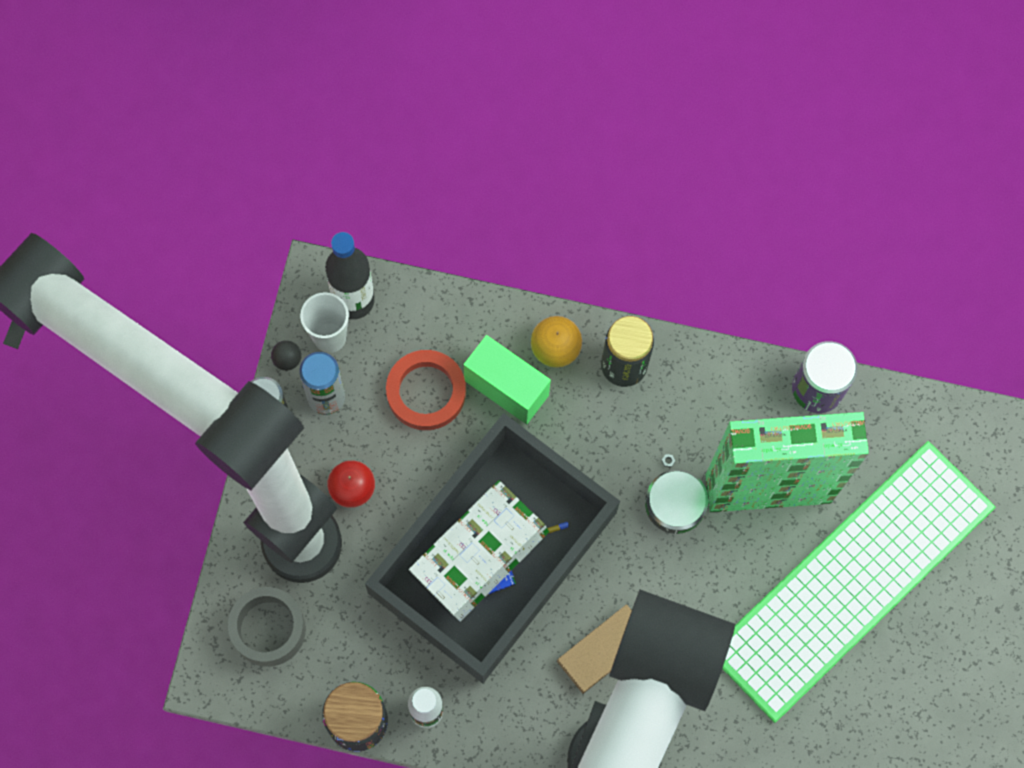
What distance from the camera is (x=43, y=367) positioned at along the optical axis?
356.0 centimetres

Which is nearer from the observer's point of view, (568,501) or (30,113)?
(568,501)

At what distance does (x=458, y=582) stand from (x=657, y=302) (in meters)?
1.140

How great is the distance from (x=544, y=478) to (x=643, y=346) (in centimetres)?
23.9

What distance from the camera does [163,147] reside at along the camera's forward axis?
3.685m

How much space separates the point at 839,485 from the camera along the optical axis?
2.631 meters

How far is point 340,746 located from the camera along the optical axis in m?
2.623

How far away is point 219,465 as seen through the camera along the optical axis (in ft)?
7.212

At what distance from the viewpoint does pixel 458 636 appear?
267.5cm

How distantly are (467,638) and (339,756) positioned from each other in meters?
0.791

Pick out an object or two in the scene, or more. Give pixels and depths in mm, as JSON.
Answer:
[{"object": "jar", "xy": [355, 716], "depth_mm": 2537}]

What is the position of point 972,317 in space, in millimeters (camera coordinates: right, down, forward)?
(844, -122, 3613)

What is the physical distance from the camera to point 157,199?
11.993ft

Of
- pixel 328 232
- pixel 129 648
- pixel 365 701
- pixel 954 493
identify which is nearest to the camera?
pixel 365 701

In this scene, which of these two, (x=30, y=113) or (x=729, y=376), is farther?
(x=30, y=113)

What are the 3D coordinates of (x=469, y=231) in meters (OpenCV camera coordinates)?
(-0.079, -0.282, 3.646)

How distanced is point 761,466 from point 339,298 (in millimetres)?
633

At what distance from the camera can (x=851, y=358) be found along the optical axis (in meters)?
2.683
